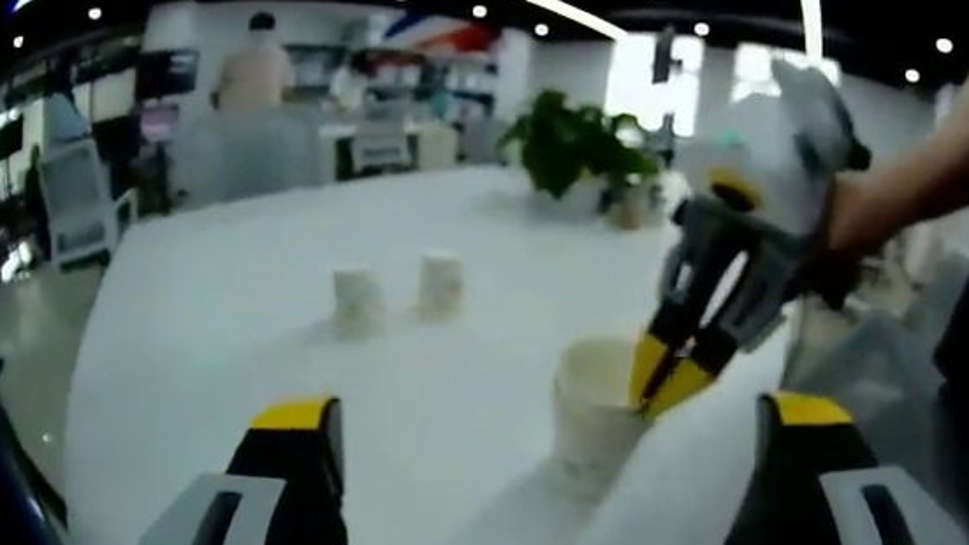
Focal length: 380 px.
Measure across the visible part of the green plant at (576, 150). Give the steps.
Actual span ≈ 34.5 cm
Edge pixels: (511, 128), (645, 175)
Apparent span = √((645 - 511)² + (175 - 128)²) = 142 px
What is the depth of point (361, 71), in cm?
442.6
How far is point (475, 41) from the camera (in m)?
5.446
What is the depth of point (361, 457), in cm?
23.8
